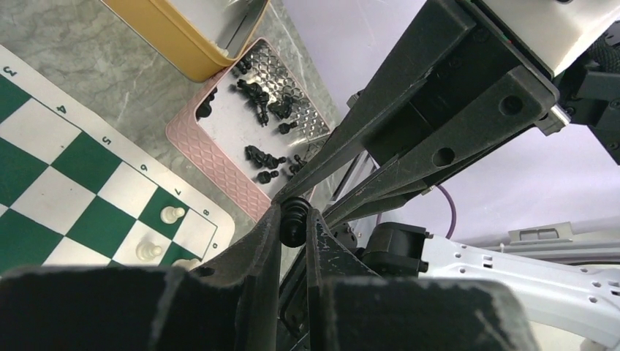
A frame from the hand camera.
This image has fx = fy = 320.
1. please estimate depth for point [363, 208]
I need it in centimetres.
Maybe 17.2 cm.
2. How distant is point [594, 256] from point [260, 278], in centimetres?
69.6 cm or so.
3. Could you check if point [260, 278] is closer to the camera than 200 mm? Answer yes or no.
Yes.
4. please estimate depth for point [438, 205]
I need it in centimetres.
It's 66.6 cm away.
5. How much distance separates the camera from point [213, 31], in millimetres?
It's 381 mm away.
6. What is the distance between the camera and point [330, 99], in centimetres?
I'd say 58.7 cm.
